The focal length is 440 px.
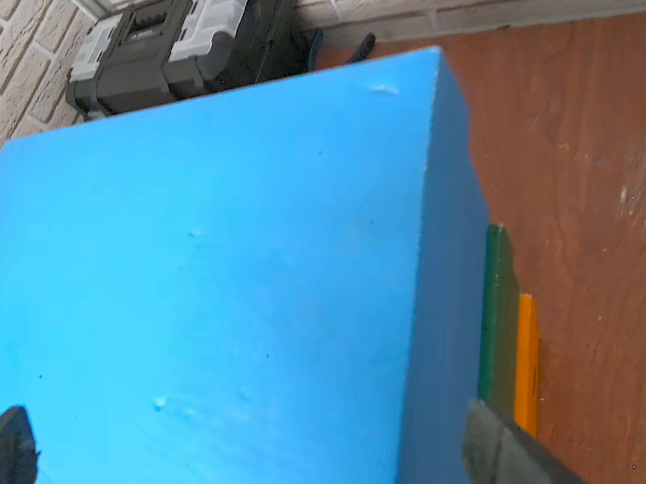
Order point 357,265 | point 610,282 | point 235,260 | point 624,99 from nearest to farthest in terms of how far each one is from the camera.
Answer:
point 357,265, point 235,260, point 610,282, point 624,99

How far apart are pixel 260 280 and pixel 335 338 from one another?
3.5 centimetres

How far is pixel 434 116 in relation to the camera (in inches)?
6.03

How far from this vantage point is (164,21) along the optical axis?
0.66 metres

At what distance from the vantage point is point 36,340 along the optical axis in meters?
0.21

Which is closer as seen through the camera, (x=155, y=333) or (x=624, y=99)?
(x=155, y=333)

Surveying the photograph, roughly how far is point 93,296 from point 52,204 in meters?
0.09

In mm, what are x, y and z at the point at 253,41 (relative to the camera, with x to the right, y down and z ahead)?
(-106, -277, 609)

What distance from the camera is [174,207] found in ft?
0.63

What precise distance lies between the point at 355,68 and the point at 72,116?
0.86m

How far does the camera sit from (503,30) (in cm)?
56.7

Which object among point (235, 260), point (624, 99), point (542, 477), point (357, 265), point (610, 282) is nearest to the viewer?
point (542, 477)

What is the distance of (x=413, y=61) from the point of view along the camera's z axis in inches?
6.26

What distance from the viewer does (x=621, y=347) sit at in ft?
1.37

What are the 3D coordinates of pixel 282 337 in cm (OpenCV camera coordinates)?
(-1.5, 2.9, 14.8)

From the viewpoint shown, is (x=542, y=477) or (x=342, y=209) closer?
(x=542, y=477)

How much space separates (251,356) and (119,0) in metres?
0.88

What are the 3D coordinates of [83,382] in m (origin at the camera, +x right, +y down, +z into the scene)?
(-0.103, 0.056, 0.180)

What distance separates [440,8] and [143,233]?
1.751 ft

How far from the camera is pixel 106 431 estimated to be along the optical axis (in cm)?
16.5

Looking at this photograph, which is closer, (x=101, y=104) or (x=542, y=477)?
(x=542, y=477)

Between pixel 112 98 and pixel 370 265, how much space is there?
0.68 m

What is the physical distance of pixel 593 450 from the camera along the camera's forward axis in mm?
403
